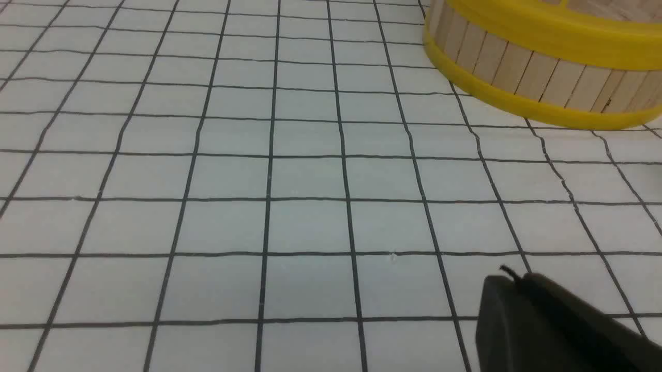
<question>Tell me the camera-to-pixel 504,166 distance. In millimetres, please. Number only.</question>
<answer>320</answer>
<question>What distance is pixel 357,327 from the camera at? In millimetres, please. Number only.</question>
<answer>229</answer>
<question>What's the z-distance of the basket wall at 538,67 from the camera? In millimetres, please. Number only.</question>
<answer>334</answer>
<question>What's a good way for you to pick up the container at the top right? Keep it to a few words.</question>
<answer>Grip its side wall gently</answer>
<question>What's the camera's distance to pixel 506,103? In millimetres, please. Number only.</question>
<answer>360</answer>
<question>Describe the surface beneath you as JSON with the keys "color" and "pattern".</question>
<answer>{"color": "white", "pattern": "black grid lines"}</answer>
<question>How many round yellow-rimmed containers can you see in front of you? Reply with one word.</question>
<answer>One</answer>
